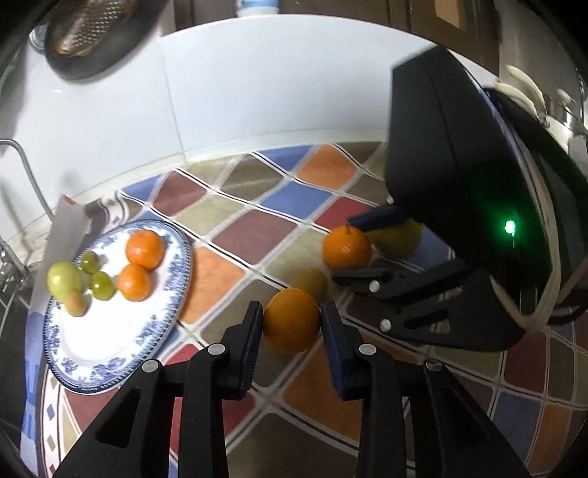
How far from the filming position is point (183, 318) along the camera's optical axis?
16.1cm

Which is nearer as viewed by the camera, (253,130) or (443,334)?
(443,334)

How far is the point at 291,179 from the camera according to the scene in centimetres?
30.5

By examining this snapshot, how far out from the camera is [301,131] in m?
0.304

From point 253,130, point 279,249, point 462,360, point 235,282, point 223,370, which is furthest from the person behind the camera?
point 253,130

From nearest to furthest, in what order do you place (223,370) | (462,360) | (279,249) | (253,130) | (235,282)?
(223,370)
(462,360)
(235,282)
(279,249)
(253,130)

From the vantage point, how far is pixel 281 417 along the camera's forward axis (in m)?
0.108

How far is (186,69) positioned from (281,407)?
0.369m

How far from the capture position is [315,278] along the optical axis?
0.160 metres

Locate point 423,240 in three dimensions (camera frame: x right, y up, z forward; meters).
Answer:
(0.138, 0.010, 0.208)

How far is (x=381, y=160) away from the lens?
30.7cm

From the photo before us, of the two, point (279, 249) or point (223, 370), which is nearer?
point (223, 370)

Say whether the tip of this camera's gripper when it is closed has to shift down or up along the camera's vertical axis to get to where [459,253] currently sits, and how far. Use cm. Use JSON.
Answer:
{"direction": "up", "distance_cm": 3.4}

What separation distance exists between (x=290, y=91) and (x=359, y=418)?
35.8 centimetres

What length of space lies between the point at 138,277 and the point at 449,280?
224 mm

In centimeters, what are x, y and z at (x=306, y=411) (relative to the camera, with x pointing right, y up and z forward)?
(0.9, -9.7, 11.0)

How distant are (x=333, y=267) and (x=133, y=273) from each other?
0.171m

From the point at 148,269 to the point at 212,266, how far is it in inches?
2.74

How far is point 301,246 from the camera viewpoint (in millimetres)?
212

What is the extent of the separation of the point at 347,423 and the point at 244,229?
0.200m

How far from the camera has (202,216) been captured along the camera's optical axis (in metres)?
0.261

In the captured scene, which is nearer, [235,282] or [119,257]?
[235,282]

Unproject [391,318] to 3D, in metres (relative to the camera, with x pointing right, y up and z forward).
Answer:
(0.055, -0.038, 0.113)

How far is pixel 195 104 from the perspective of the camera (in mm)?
241

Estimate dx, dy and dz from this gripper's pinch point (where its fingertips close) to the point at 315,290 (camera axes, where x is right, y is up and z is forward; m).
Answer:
(0.017, 0.006, 0.026)

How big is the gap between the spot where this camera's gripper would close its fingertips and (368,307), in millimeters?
66

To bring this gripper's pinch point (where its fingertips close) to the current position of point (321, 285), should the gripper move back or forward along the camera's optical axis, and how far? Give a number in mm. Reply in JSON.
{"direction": "forward", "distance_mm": 29}
